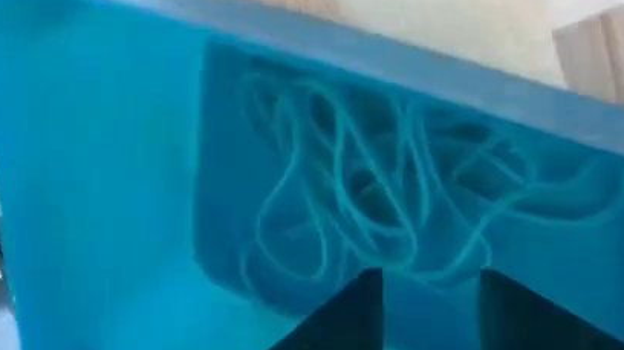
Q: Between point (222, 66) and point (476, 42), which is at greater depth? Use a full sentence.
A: Between point (222, 66) and point (476, 42), the more distant from the lens is point (222, 66).
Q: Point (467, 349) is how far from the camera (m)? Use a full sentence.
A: From the lens, point (467, 349) is about 0.166m away.
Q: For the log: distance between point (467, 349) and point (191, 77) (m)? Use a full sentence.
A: The straight-line distance between point (467, 349) and point (191, 77) is 0.128m.
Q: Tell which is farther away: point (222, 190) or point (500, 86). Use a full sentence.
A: Checking point (222, 190) against point (500, 86), the farther from the camera turns out to be point (222, 190).
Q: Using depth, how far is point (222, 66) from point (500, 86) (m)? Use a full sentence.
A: In the real scene, point (222, 66) and point (500, 86) are separated by 0.086m, point to point.
